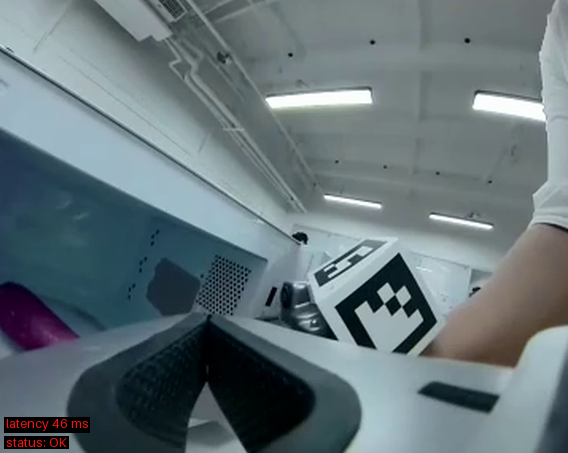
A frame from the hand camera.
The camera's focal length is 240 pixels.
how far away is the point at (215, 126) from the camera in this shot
About 3.65 meters

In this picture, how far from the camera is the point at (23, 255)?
About 0.21 meters

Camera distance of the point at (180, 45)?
About 2.16 meters

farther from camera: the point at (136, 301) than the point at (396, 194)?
No

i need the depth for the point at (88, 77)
About 1.70 meters

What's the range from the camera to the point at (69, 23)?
About 1.28 meters

